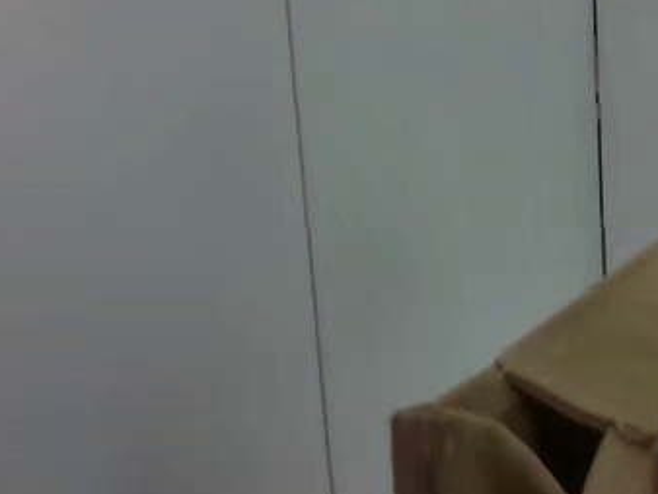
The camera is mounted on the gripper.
<question>Work out how far the spot at (219, 366) is from the camera's viewpoint. Round it.</question>
<answer>~58 centimeters</answer>
<question>Work out how far the spot at (468, 129) is from the camera's viewpoint. Round it.</question>
<answer>~78 centimeters</answer>
<question>Work out how far the spot at (349, 90) is from the camera's viewpoint. Round it.</question>
<answer>~66 centimeters</answer>
<question>Work out how far the spot at (263, 419) is from the camera's viewpoint. Round it.</question>
<answer>~62 centimeters</answer>
<question>Work out how far the spot at (450, 121) is from the camera's viewpoint. Round it.</question>
<answer>~76 centimeters</answer>
<question>Work out how far the spot at (195, 51) is from the camera's viewpoint. Round it.</question>
<answer>~55 centimeters</answer>
